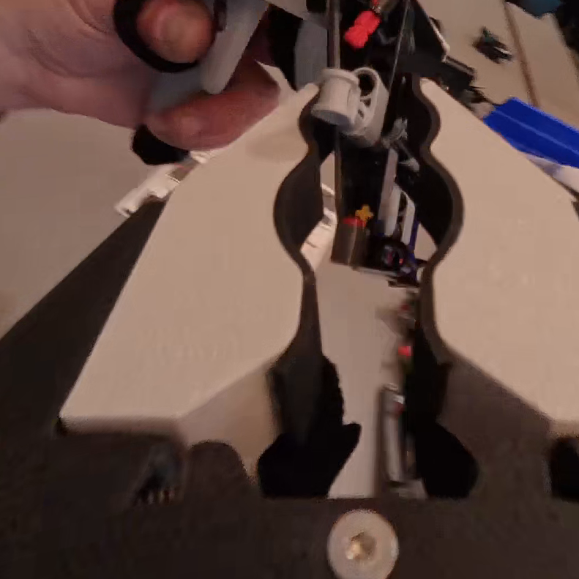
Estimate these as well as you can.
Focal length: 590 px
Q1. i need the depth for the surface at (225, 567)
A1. About 5.6 cm.

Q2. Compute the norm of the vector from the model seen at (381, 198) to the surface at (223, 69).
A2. About 9.5 cm apart.

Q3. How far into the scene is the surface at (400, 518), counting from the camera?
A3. It's about 5.7 cm away.

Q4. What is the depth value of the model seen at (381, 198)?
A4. The camera is 13.6 cm from the model seen at (381, 198).

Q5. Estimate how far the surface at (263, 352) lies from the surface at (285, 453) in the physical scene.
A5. 34.1 cm or so.

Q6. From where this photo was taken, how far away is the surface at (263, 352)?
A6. Depth: 7.5 cm.

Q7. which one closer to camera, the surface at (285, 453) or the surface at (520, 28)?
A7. Should be the surface at (285, 453).

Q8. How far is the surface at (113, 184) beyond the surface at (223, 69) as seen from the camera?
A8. Looks like 25.9 cm.

